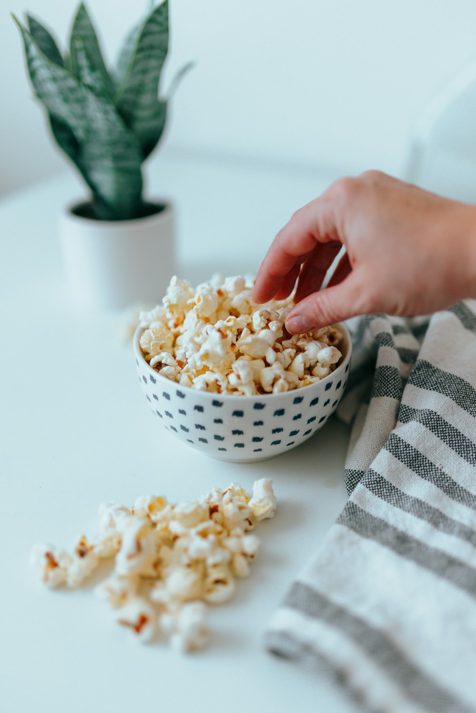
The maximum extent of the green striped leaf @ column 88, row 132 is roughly 18.4 cm.
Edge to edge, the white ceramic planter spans 9.3 cm.
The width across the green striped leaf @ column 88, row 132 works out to 5.2 cm.
